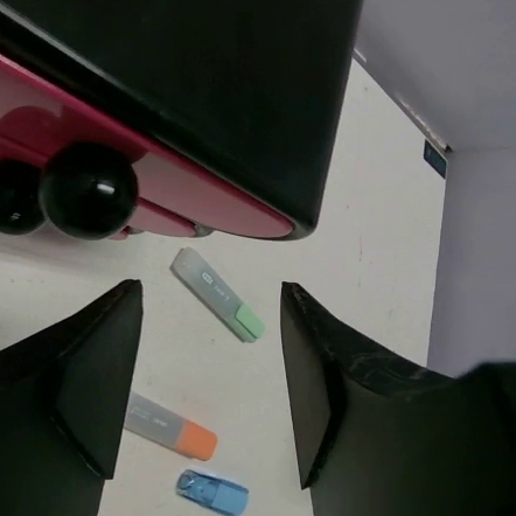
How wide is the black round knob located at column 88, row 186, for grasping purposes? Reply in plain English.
The real-world width of the black round knob located at column 88, row 186 is close to 2.8 centimeters.
